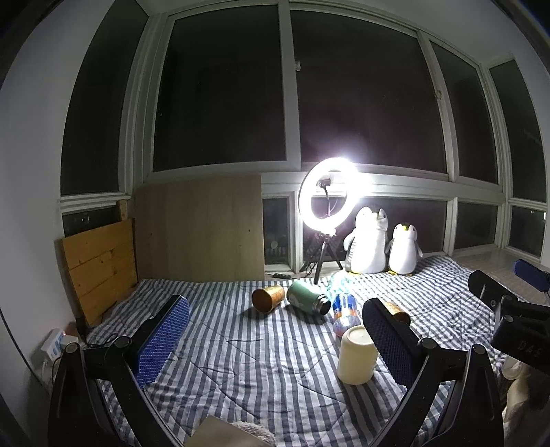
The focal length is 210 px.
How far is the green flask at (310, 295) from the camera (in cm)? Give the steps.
Actual size ≈ 8.5 cm
Edges: (301, 311), (317, 285)
Apparent size = √((317 - 301)² + (311 - 285)²) = 31 px
Distance from the camera = focal length · actual size / apparent size = 210 · 8.5 / 31 = 57.6 cm
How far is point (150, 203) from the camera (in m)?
0.79
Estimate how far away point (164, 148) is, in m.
0.81
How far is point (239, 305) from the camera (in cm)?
62.5
